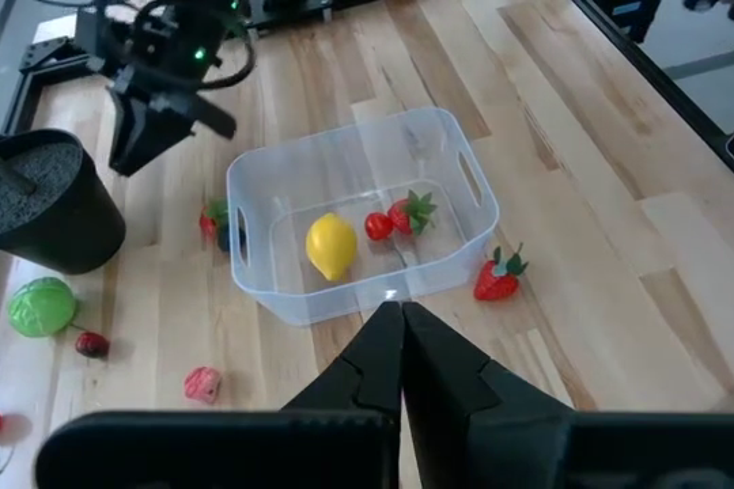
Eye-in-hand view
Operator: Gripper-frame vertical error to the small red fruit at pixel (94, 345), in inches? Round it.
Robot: Move 6 inches down.
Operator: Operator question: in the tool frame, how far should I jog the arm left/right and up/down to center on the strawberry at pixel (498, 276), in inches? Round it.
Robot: Shift 4 inches right and 3 inches down.
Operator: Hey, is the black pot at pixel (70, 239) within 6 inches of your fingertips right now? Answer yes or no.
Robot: no
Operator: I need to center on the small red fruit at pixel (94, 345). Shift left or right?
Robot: Should be left.
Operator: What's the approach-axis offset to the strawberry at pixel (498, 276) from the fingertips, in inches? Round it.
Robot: 9 inches more.
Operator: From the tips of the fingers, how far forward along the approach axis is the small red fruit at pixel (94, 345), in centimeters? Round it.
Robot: Looks like 22 centimeters.
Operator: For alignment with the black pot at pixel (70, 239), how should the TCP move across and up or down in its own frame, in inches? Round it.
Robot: You'd move 11 inches left and 3 inches down.
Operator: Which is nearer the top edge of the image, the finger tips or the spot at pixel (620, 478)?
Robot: The finger tips are nearer the top of the image than the spot at pixel (620, 478).
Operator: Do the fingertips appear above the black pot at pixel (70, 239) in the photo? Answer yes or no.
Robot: No.
